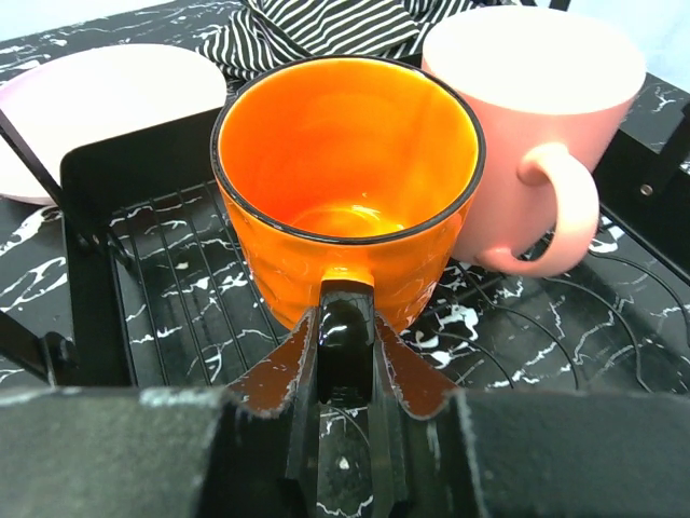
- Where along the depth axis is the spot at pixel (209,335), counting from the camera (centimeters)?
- Somewhere near 23.6 cm.
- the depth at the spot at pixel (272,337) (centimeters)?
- Looks like 23.4 cm.
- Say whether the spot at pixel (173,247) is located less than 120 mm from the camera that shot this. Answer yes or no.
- No
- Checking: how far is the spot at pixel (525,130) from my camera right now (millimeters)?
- 146 mm, roughly.
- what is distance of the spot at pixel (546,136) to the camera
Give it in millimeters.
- The camera is 146 mm from the spot at pixel (546,136).
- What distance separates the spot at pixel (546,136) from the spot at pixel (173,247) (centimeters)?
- The distance is about 22.7 cm.
